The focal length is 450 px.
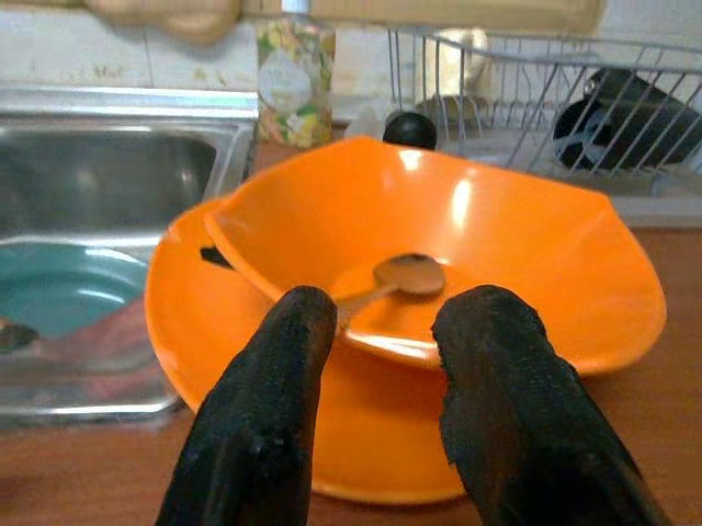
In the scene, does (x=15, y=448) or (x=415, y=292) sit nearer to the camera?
(x=15, y=448)

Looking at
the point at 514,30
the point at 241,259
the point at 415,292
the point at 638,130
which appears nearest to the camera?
the point at 241,259

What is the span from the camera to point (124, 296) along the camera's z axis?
16.74 inches

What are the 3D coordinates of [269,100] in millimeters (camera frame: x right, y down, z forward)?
(-88, -172, 475)

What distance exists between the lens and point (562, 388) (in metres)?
0.063

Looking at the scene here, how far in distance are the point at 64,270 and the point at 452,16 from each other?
54.7 cm

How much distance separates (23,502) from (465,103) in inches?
18.85

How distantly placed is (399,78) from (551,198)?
0.388 metres

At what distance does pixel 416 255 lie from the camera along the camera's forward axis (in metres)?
0.270

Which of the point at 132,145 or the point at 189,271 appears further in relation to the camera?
the point at 132,145

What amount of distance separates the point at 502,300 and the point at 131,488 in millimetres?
146

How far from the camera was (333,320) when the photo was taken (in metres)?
0.105

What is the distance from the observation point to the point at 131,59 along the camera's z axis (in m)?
0.555

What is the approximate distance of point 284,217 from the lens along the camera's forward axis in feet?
0.772

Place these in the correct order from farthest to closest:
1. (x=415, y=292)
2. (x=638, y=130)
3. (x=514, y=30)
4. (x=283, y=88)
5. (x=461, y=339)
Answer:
1. (x=514, y=30)
2. (x=283, y=88)
3. (x=638, y=130)
4. (x=415, y=292)
5. (x=461, y=339)

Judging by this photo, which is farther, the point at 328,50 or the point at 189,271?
the point at 328,50

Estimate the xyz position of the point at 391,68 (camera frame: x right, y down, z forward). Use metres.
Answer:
(0.053, -0.252, 0.579)

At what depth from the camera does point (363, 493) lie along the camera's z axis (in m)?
0.136

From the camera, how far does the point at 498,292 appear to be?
3.65 inches

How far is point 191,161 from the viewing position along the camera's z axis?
493 millimetres

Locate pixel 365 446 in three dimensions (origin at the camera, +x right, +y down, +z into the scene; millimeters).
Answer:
(5, 68, 160)

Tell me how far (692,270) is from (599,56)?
0.421 metres

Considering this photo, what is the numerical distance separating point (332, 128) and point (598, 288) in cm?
42.0
